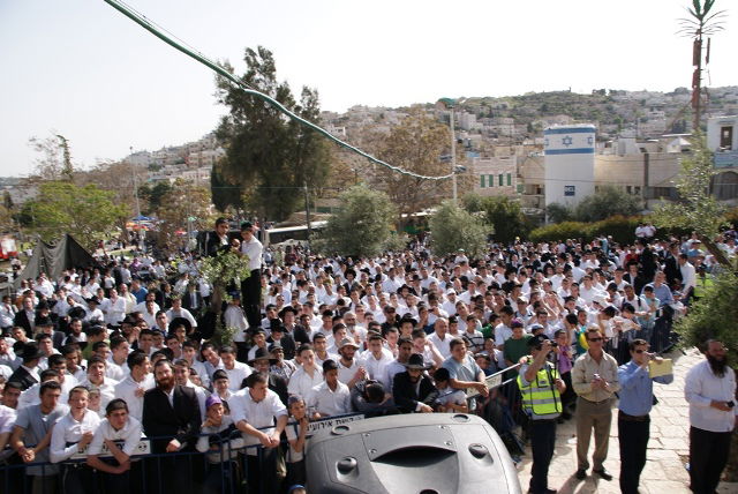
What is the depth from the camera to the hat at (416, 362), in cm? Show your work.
Opposite edges: (405, 364), (430, 365)
Real size parallel to the image plane ≈ 28.0 cm
Size in the image = √((430 − 405)² + (365 − 364)²) = 25 px
Focal length ≈ 550 px
Depth = focal length × real size ÷ size in the image = 550 × 28.0 ÷ 25 = 616.0 cm
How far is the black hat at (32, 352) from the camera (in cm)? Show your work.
Opposite edges: (21, 357), (39, 348)
Real size parallel to the image plane ≈ 23.0 cm
Size in the image = √((39 − 21)² + (357 − 348)²) = 20 px
Depth = focal length × real size ÷ size in the image = 550 × 23.0 ÷ 20 = 632.5 cm
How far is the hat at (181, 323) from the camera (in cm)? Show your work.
Opposite edges: (168, 326), (192, 326)
Real size parallel to the image plane ≈ 35.2 cm
Size in the image = 192 − 168 = 24 px
Depth = focal length × real size ÷ size in the image = 550 × 35.2 ÷ 24 = 806.7 cm
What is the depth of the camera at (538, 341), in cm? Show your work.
Opposite edges: (528, 340), (549, 340)
Real size parallel to the image plane ≈ 22.7 cm
Size in the image = 549 − 528 = 21 px
Depth = focal length × real size ÷ size in the image = 550 × 22.7 ÷ 21 = 594.5 cm
